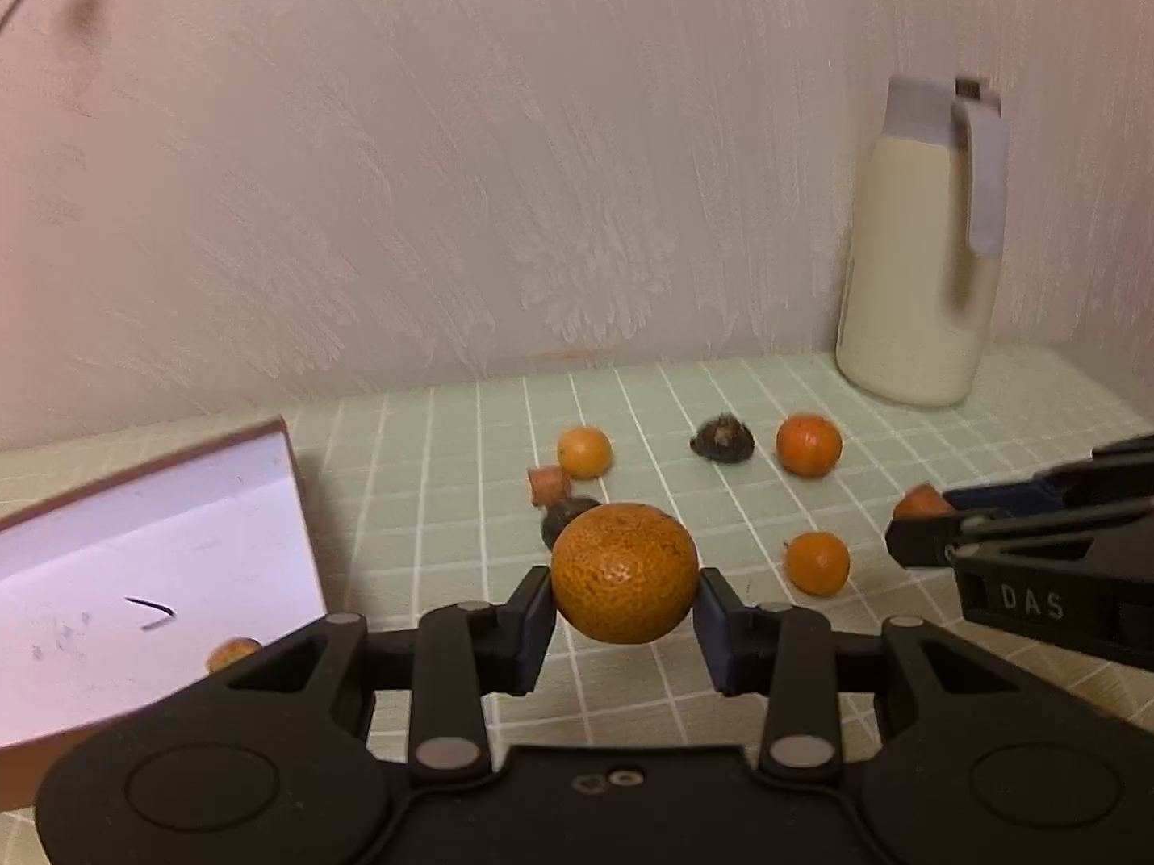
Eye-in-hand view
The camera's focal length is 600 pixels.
Q: What's the minimum gripper opening that fits around the large orange mandarin at x=625, y=570?
A: 35mm
